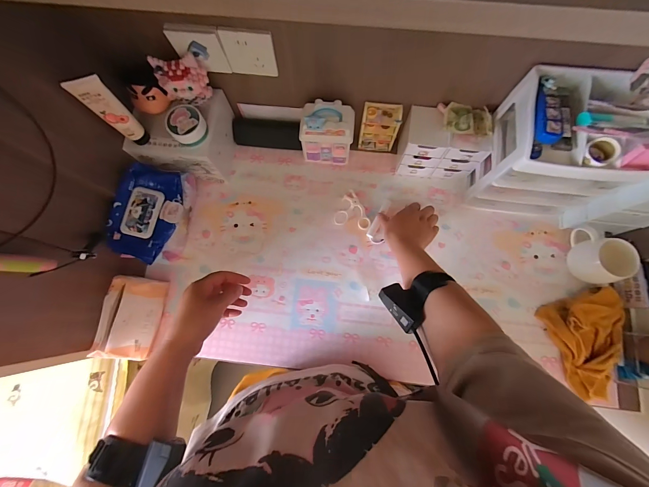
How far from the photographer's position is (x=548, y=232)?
661 millimetres

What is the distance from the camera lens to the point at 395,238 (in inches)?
21.19

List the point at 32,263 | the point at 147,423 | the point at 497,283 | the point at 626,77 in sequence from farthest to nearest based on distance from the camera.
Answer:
the point at 497,283 > the point at 626,77 > the point at 32,263 > the point at 147,423

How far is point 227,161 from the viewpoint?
0.700 m

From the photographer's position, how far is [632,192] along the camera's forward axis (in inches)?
20.29

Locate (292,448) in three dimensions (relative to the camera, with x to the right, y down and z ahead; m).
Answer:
(-0.024, 0.154, 0.219)

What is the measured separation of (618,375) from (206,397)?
44.97 inches

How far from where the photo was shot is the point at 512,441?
0.197 metres

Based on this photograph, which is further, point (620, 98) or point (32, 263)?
point (620, 98)

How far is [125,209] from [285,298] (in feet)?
1.198

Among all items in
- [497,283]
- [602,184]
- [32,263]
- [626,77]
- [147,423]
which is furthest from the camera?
[497,283]

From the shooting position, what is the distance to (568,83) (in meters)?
0.474

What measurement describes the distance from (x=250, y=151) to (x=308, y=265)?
317mm

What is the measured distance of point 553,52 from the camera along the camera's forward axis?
0.456 m

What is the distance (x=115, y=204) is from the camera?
22.33 inches

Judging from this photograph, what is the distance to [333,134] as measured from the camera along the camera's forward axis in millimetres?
583

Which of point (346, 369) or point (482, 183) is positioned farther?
point (482, 183)

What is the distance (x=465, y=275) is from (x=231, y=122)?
61.8 cm

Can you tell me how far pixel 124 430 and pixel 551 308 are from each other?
742 mm

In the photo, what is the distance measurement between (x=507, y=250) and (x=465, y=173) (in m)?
0.197

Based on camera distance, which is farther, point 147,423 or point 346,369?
point 346,369

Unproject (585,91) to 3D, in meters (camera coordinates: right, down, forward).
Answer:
(0.417, -0.243, 0.467)

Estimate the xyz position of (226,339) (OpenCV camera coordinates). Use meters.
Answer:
(-0.205, 0.200, 0.612)
